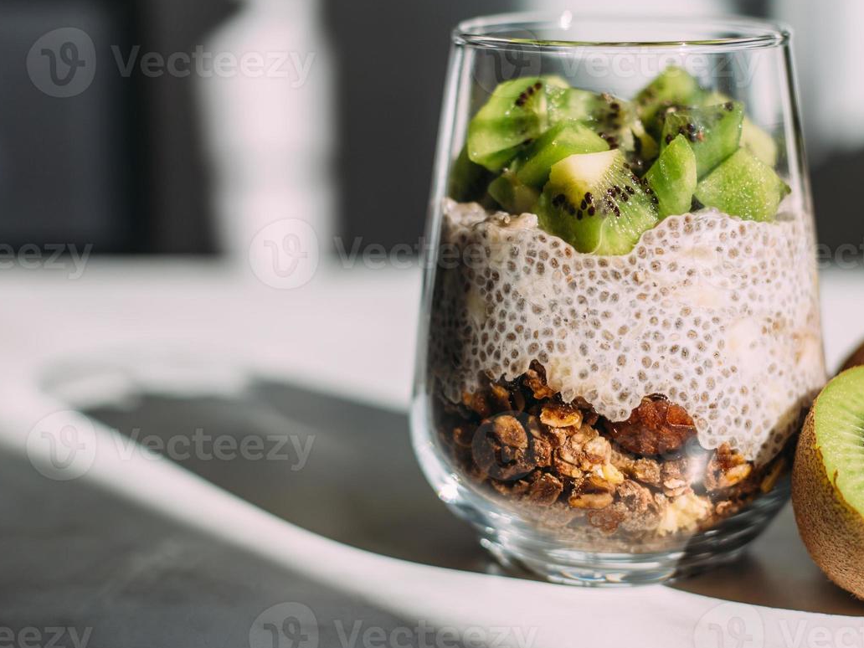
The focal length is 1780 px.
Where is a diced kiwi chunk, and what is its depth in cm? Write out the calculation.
Location: (596, 203)
Endpoints: (543, 190), (656, 218)
Apparent size = sqrt((656 - 543)^2 + (218 - 190)^2) = 116 px
Physical size ≈ 2.2 cm
Depth = focal length * physical size / apparent size = 1780 * 2.2 / 116 = 33.8 cm
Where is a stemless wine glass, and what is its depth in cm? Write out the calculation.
Location: (634, 328)
Endpoints: (604, 583), (629, 18)
Apparent size = sqrt((629 - 604)^2 + (583 - 18)^2) = 566 px
Physical size ≈ 11.1 cm
Depth = focal length * physical size / apparent size = 1780 * 11.1 / 566 = 34.9 cm
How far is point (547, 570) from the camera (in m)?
0.370
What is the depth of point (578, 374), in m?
0.342
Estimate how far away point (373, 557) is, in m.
0.384
